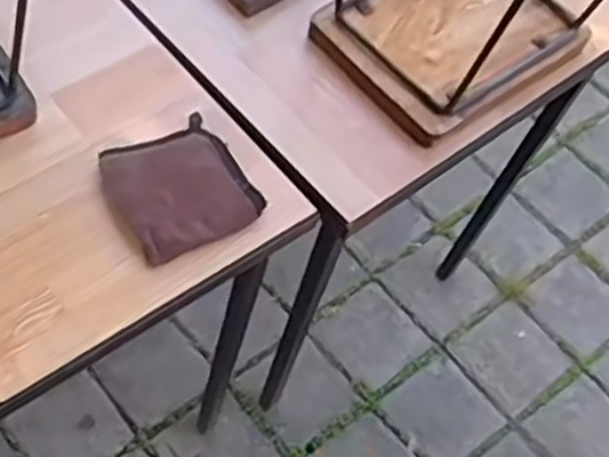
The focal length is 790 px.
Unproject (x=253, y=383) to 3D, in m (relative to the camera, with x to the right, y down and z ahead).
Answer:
(-0.107, 0.322, 1.632)

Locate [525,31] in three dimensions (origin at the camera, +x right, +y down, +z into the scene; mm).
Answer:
(278, -249, 1135)

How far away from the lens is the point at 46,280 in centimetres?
83.1

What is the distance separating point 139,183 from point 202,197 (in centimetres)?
7.6

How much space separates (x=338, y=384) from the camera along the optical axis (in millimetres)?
1679

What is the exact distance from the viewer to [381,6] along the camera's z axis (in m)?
1.147

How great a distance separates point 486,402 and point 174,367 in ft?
2.195

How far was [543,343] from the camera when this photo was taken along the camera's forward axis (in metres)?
1.822

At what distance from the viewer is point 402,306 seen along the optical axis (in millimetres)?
1817

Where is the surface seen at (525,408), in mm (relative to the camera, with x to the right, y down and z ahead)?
(464, 388, 1742)

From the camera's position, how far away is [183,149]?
96.6 centimetres

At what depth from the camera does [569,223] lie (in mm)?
2051

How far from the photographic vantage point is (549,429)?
1726 millimetres

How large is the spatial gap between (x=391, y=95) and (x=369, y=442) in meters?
0.818

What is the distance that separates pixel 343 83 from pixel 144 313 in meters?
0.429

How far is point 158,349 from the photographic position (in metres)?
1.645

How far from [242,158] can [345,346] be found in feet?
2.685
